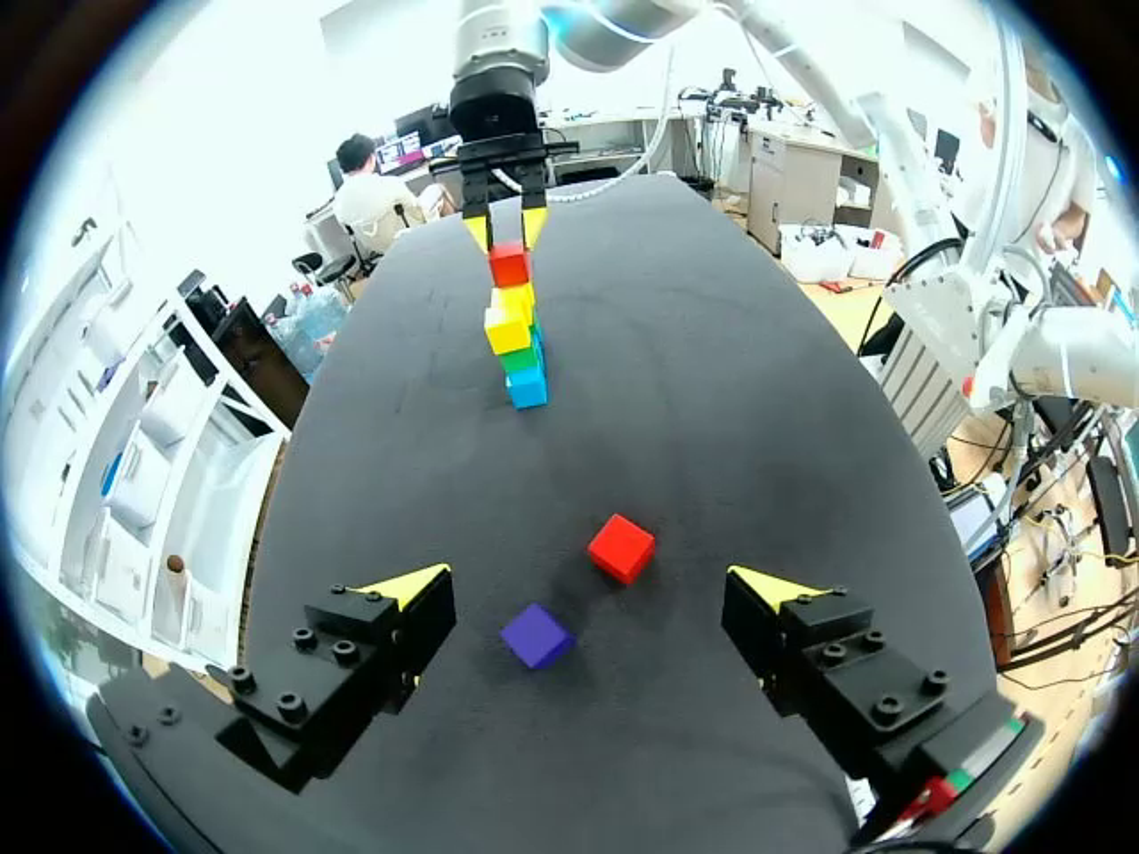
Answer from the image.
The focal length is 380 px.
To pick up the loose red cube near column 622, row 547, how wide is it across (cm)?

Approx. 3.7 cm.

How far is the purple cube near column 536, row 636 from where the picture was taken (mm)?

Approx. 196 mm.

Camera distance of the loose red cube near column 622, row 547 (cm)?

Approx. 22.5 cm.

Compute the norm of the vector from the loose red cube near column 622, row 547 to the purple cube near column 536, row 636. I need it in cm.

Approx. 7.6 cm.

